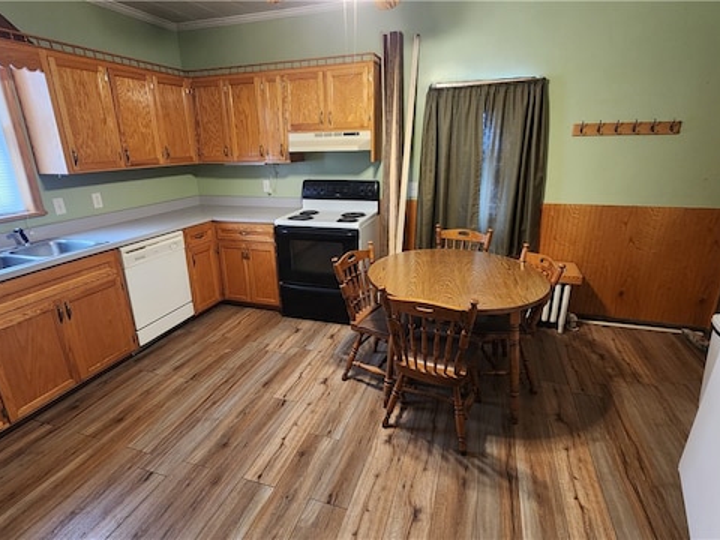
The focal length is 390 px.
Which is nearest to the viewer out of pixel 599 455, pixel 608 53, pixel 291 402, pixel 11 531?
pixel 11 531

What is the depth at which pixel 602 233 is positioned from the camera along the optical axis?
3.12 m

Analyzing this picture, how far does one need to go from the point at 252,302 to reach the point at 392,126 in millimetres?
2018

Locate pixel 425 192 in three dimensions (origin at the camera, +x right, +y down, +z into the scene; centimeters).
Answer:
(56, -67, 333)

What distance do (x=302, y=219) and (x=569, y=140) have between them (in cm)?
220

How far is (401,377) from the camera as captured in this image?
2.08m

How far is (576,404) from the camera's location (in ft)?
7.62

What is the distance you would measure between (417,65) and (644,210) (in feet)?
6.88

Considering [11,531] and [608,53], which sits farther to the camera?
[608,53]

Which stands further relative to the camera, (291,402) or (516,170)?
(516,170)

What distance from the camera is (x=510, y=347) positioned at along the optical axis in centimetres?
210

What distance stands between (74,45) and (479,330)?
333 centimetres

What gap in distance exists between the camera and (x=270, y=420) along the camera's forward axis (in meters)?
2.21

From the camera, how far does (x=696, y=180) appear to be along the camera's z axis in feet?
9.39

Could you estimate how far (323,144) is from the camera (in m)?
3.21

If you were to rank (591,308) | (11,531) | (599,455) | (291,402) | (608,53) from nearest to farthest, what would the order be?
(11,531) → (599,455) → (291,402) → (608,53) → (591,308)

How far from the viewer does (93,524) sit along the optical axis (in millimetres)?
1610

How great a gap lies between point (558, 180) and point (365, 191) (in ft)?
5.26

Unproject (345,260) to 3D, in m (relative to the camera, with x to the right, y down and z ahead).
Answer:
(-0.09, -0.06, 2.43)

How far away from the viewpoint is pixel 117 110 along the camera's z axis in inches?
112

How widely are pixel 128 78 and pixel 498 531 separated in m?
3.69

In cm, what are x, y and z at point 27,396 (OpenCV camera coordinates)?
(-187, 71, 213)
